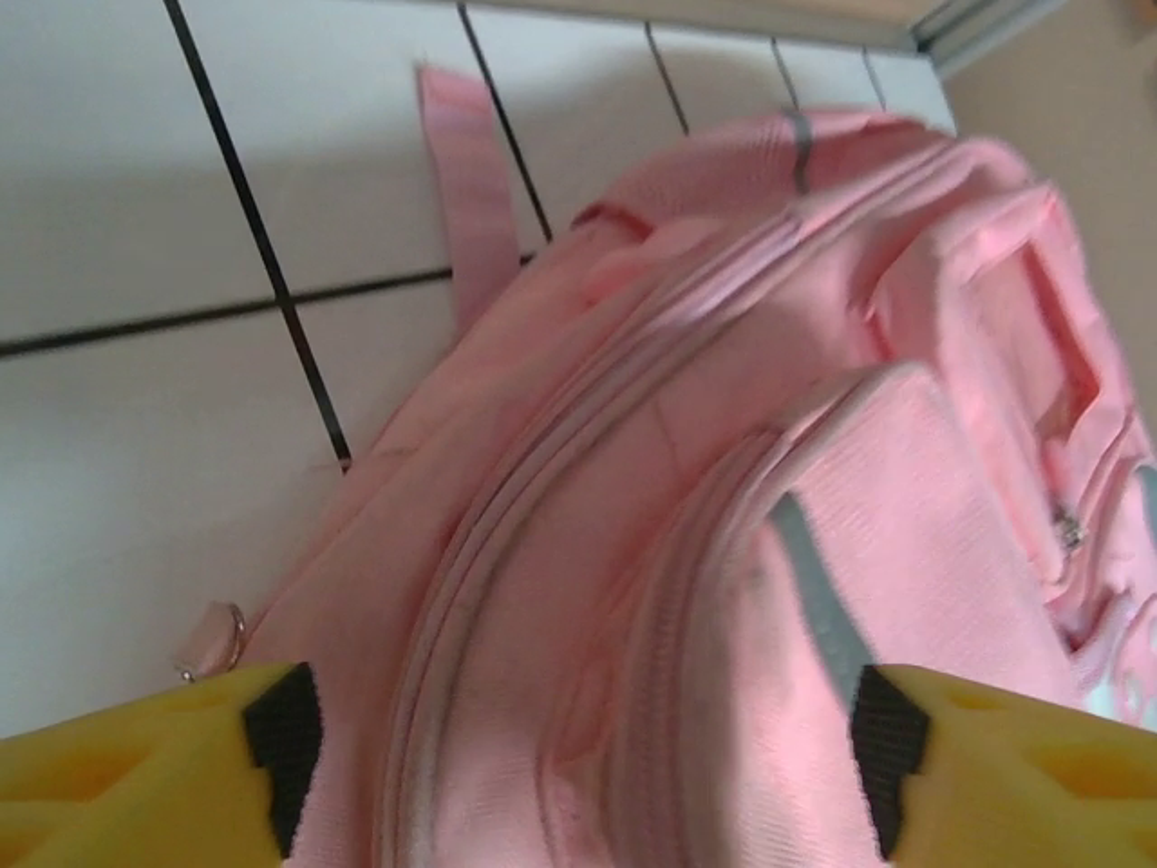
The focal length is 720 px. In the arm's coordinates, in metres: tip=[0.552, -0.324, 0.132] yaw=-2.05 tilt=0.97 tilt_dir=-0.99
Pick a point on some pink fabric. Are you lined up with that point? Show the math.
Pink fabric: at (548, 604)
Going straight down, the gripper lands at: (481, 696)
Offset right in the picture ≈ 0.010 m
Offset up in the picture ≈ 0.015 m
Picture right, in the arm's axes = (cos(yaw), sin(yaw)) = (cos(-2.05), sin(-2.05)) = (-0.461, -0.887)
Picture up, in the arm's axes = (-sin(yaw), cos(yaw)) = (0.887, -0.461)
Move = offset right · picture right + offset up · picture up = 0.010 · (-0.461, -0.887) + 0.015 · (0.887, -0.461) = (0.009, -0.016) m
Target = tip + move = (0.552, -0.324) + (0.009, -0.016) = (0.561, -0.340) m
Distance to move = √(0.009² + (-0.016)²) = 0.018 m
Lined up (within 0.02 m)? 0.018 < 0.02, so yes
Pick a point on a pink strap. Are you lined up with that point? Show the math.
Pink strap: at (456, 100)
Going straight down, the gripper lands at: (481, 696)
Offset right in the picture ≈ 0.019 m, after correcting for the viewing angle (in raw pixels, the point is left of the landing spot)
Offset up in the picture ≈ 0.195 m
Picture right, in the arm's axes = (cos(yaw), sin(yaw)) = (cos(-2.05), sin(-2.05)) = (-0.461, -0.887)
Picture up, in the arm's axes = (-sin(yaw), cos(yaw)) = (0.887, -0.461)
Move = offset right · picture right + offset up · picture up = 0.019 · (-0.461, -0.887) + 0.195 · (0.887, -0.461) = (0.164, -0.107) m
Target = tip + move = (0.552, -0.324) + (0.164, -0.107) = (0.716, -0.431) m
Distance to move = √(0.164² + (-0.107)²) = 0.196 m
Lined up (within 0.02 m)? 0.196 ≥ 0.02, so no
